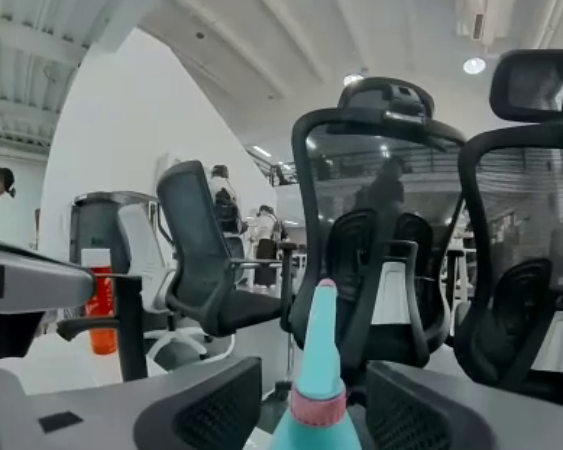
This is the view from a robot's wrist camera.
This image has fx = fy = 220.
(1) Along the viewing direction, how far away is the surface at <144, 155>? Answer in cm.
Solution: ~262.5 cm
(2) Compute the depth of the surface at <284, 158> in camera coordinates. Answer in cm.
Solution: ~681.4 cm
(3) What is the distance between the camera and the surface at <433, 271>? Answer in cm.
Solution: ~52.2 cm
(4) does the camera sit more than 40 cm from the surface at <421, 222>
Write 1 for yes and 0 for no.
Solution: 1
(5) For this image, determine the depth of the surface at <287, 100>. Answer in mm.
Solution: ~6081 mm
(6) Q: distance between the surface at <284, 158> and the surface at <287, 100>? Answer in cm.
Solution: ~171.7 cm
